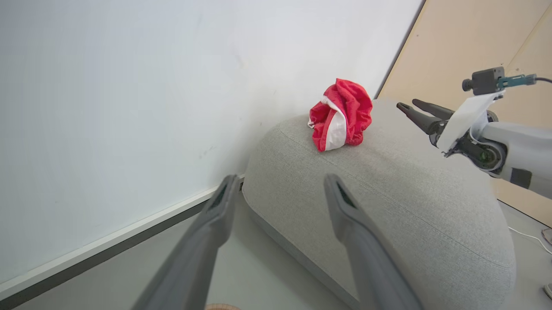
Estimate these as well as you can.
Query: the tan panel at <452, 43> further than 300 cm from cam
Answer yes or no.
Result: no
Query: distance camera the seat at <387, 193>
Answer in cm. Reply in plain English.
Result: Measured from the camera, the seat at <387, 193> is 37.7 cm away.
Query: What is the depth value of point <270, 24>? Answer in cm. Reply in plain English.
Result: Looking through the camera, point <270, 24> is about 47.7 cm away.
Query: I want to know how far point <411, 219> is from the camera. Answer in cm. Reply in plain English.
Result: Measured from the camera, point <411, 219> is 35.4 cm away.
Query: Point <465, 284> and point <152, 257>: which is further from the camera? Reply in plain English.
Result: Given point <465, 284> and point <152, 257>, the farther one from the lens is point <152, 257>.
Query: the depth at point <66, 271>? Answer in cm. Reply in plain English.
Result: The camera sees point <66, 271> at a depth of 39.1 cm.
